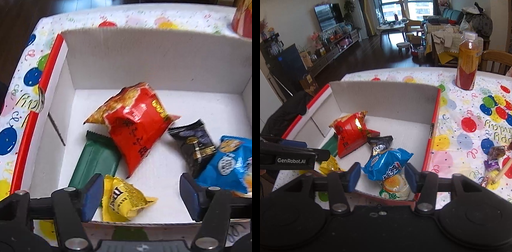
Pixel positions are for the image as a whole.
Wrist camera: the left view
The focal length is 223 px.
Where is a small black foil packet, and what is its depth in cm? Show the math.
Position in the image: (193, 146)
Endpoints: (181, 153), (210, 137)
Size in the image = √((210 - 181)² + (153 - 137)²) = 33 px
Real size ≈ 4.0 cm
Depth = focal length · real size / size in the image = 223 · 4.0 / 33 = 27.0 cm
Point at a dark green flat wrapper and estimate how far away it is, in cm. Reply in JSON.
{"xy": [95, 162], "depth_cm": 25.8}
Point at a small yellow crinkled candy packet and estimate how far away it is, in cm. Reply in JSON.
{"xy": [125, 199], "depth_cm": 21.2}
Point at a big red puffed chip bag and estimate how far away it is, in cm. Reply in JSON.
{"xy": [138, 132], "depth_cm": 23.9}
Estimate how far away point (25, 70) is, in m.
0.352
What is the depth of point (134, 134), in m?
0.238
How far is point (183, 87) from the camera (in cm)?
33.1
